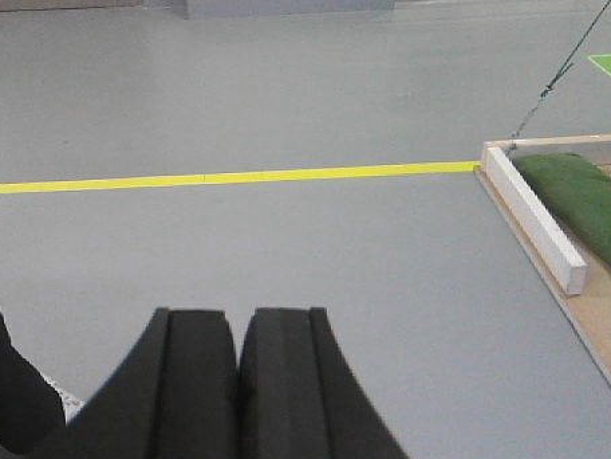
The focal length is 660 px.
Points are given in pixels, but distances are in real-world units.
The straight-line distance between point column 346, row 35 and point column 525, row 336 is 175 centimeters.
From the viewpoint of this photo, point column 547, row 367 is 132 centimeters away.
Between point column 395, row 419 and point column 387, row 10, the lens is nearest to point column 395, row 419.
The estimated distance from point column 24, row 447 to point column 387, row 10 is 256 centimeters.
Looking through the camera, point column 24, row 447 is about 100 centimeters away.
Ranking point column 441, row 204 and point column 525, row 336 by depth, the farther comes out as point column 441, row 204.
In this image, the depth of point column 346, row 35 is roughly 278 centimeters.
